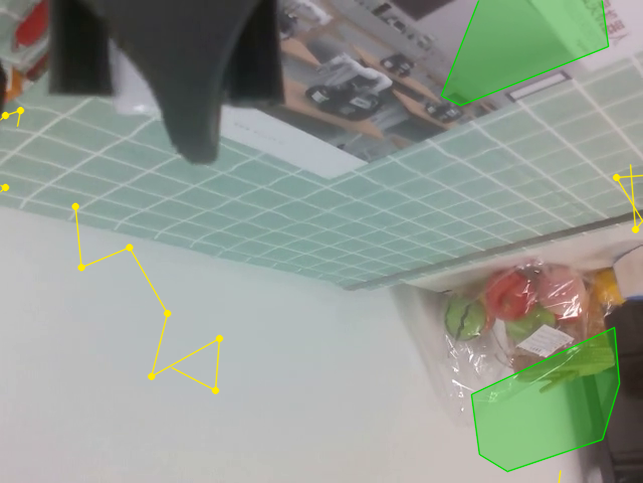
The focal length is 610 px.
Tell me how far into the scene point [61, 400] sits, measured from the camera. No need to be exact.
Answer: roughly 580 millimetres
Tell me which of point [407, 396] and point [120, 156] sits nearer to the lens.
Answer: point [120, 156]
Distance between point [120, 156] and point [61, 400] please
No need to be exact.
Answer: roughly 251 millimetres
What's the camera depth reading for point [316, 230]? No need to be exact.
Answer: roughly 693 millimetres
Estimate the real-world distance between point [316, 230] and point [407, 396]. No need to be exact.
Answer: roughly 421 millimetres
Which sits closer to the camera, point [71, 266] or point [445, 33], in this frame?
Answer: point [445, 33]
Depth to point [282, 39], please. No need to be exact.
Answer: roughly 355 millimetres
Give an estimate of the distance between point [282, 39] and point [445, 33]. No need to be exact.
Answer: roughly 96 millimetres
